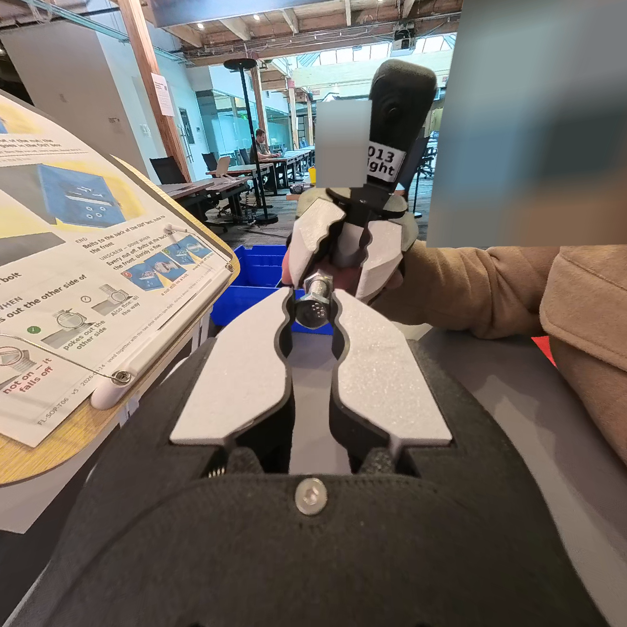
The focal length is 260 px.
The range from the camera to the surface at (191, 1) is 3.197m.
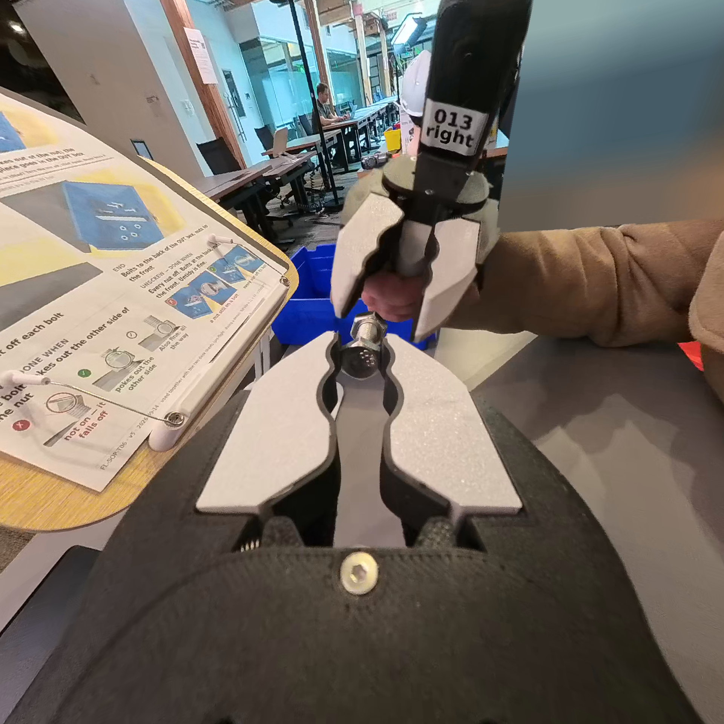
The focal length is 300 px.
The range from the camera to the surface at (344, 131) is 4.645m.
